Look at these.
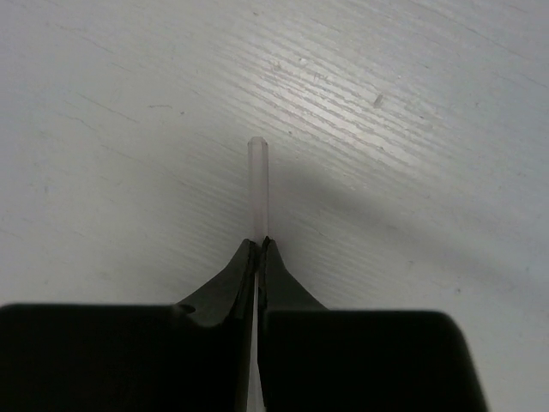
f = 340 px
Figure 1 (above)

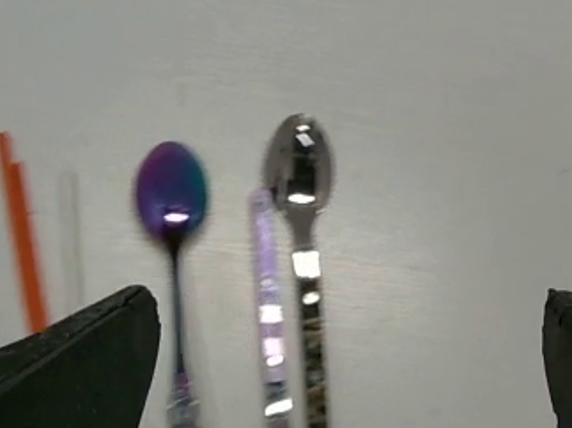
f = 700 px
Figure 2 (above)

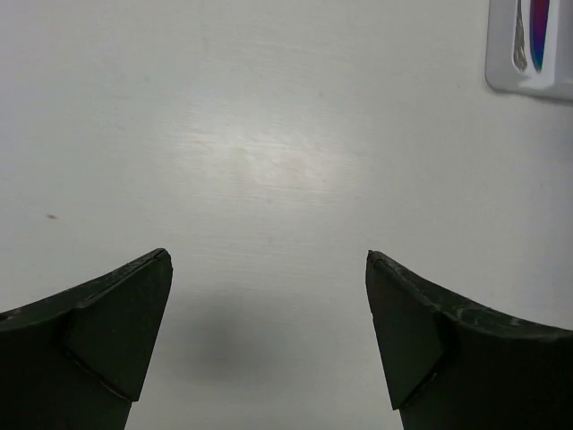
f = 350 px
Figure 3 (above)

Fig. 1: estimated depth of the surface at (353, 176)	0.142 metres
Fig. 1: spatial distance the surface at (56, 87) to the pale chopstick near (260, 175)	0.097 metres
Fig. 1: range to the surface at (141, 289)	0.157 metres
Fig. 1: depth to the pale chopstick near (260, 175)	0.144 metres
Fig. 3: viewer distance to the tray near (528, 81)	0.360 metres
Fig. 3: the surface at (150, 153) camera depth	0.325 metres
